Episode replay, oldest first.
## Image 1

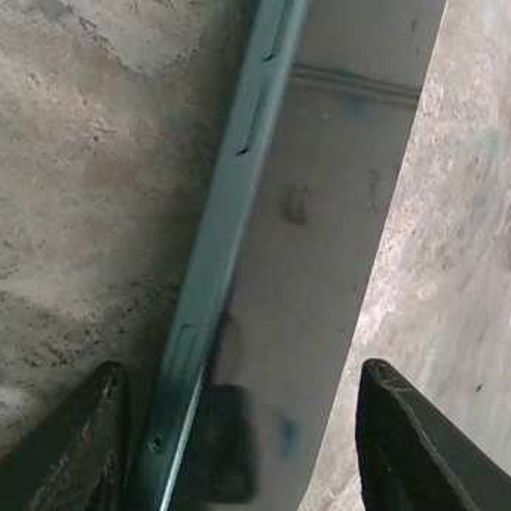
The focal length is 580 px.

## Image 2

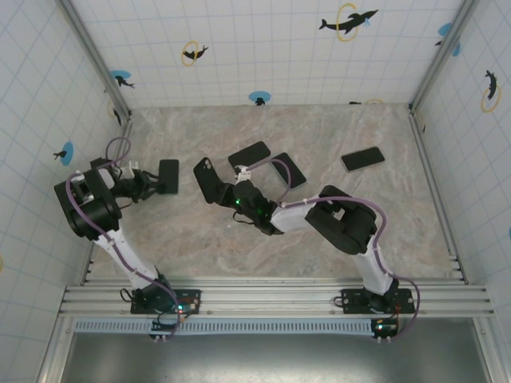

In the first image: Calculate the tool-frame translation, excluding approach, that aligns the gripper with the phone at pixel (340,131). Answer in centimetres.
right by 1.8 and up by 3.4

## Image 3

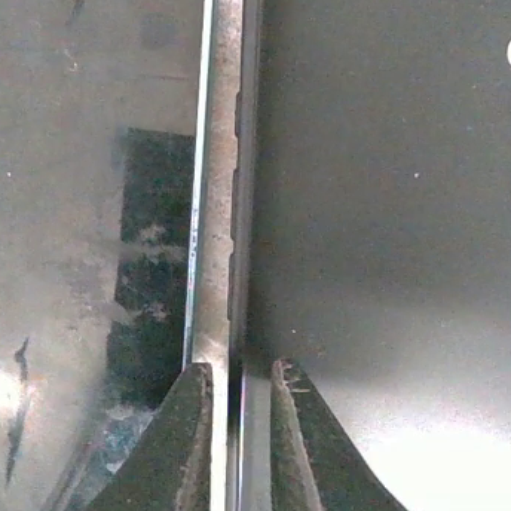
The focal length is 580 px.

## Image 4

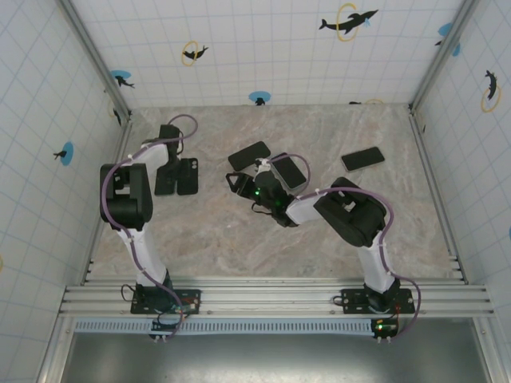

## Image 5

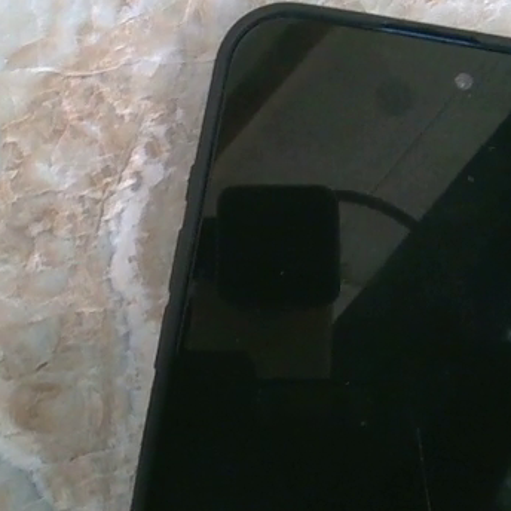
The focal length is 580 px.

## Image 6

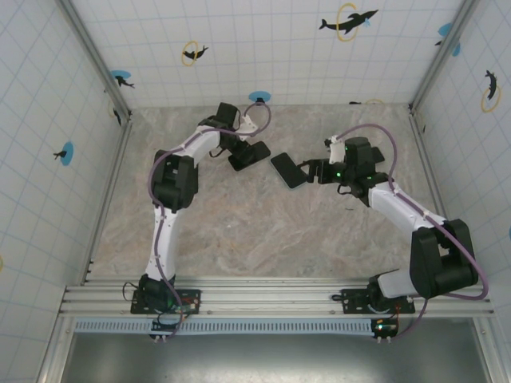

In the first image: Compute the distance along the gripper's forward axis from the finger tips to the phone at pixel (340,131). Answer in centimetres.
3.2

